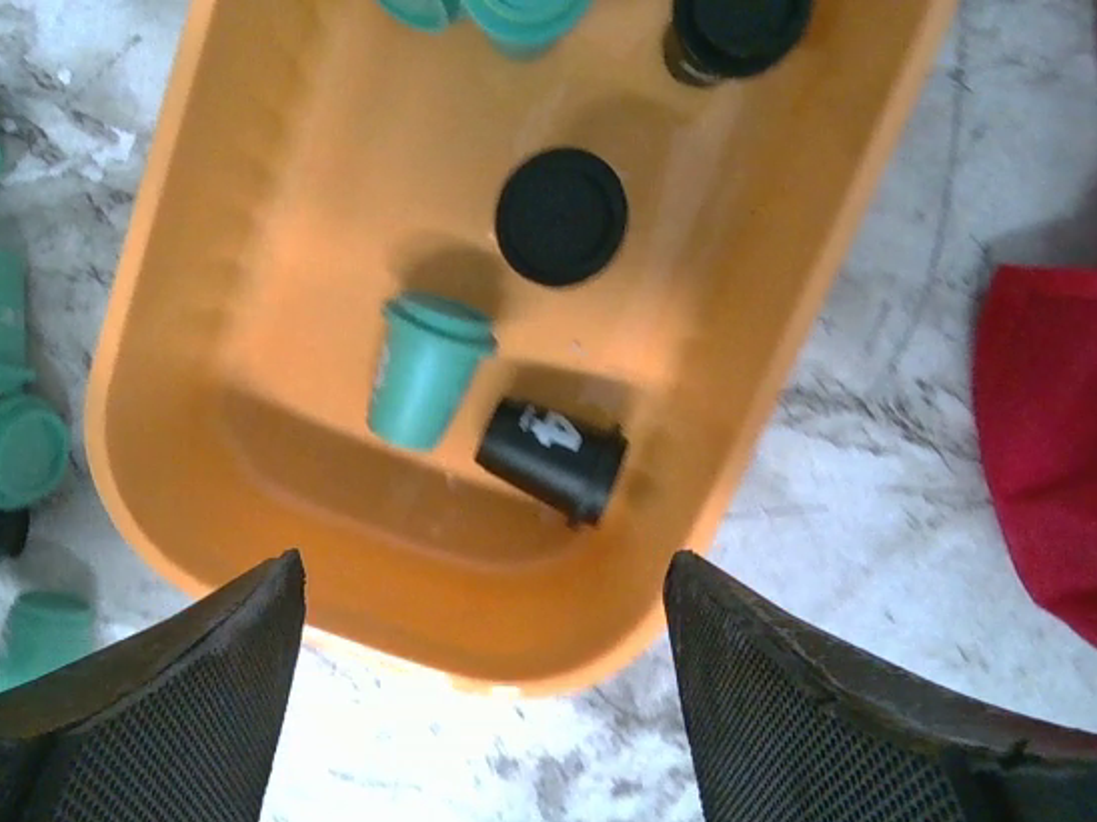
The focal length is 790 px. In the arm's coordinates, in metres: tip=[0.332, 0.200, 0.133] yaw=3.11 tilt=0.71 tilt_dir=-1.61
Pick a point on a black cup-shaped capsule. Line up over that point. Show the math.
Black cup-shaped capsule: at (565, 461)
Spot straight below the gripper: (479, 480)
Offset right in the image: about 0.026 m
Offset up in the image: about 0.011 m
Image right, in the arm's axes = (cos(yaw), sin(yaw)) = (cos(3.11), sin(3.11)) = (-1.000, 0.032)
Image up, in the arm's axes = (-sin(yaw), cos(yaw)) = (-0.032, -1.000)
Move = offset right * image right + offset up * image up = 0.026 * (-1.000, 0.032) + 0.011 * (-0.032, -1.000) = (-0.026, -0.010) m
New position = tip + move = (0.332, 0.200) + (-0.026, -0.010) = (0.306, 0.190) m
Distance to move = sqrt((-0.026)^2 + (-0.010)^2) = 0.028 m
Lined up before moving (within 0.02 m)? 0.028 >= 0.02, so no
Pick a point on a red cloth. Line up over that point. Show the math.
Red cloth: at (1055, 329)
Spot straight below the gripper: (479, 480)
Offset right in the image: about 0.178 m
Offset up in the image: about 0.051 m
Image right, in the arm's axes = (cos(yaw), sin(yaw)) = (cos(3.11), sin(3.11)) = (-1.000, 0.032)
Image up, in the arm's axes = (-sin(yaw), cos(yaw)) = (-0.032, -1.000)
Move = offset right * image right + offset up * image up = 0.178 * (-1.000, 0.032) + 0.051 * (-0.032, -1.000) = (-0.180, -0.045) m
New position = tip + move = (0.332, 0.200) + (-0.180, -0.045) = (0.152, 0.155) m
Distance to move = sqrt((-0.180)^2 + (-0.045)^2) = 0.186 m
Lined up before moving (within 0.02 m)? 0.186 >= 0.02, so no
